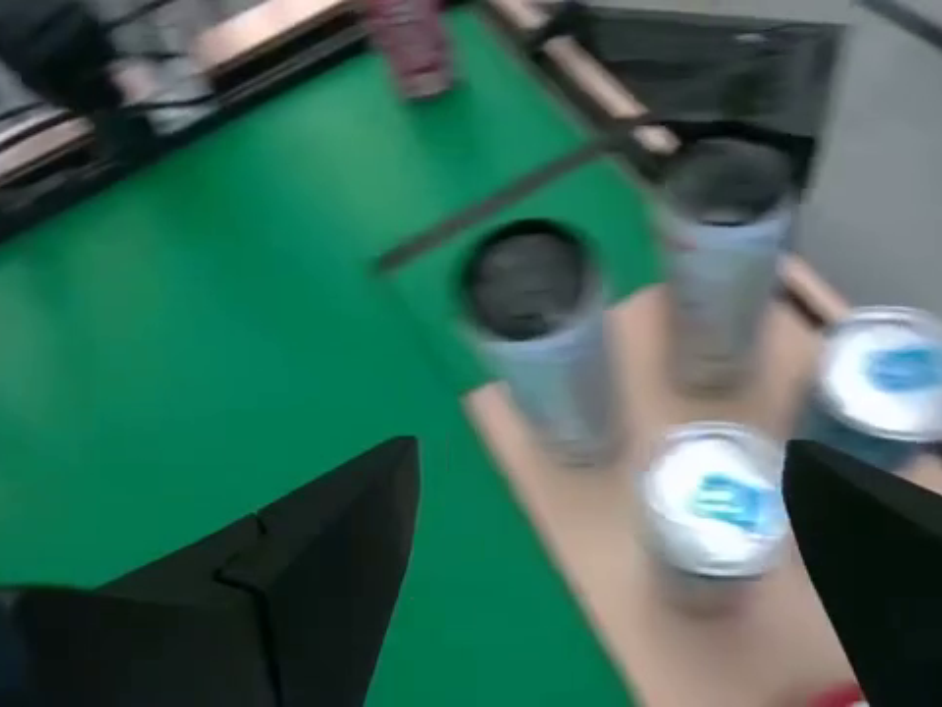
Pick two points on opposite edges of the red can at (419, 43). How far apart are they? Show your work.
Actual size ≈ 5.8 cm
Edges: (382, 52), (445, 38)
Apparent size = √((445 - 382)² + (52 - 38)²) = 65 px
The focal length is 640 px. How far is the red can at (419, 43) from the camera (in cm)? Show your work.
Distance = focal length × actual size / apparent size = 640 × 5.8 / 65 = 57.1 cm
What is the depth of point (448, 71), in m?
0.606
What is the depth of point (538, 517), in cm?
36.2
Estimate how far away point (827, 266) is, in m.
1.499
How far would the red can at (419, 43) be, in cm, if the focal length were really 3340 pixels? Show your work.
Distance = focal length × actual size / apparent size = 3340 × 5.8 / 65 = 298.0 cm
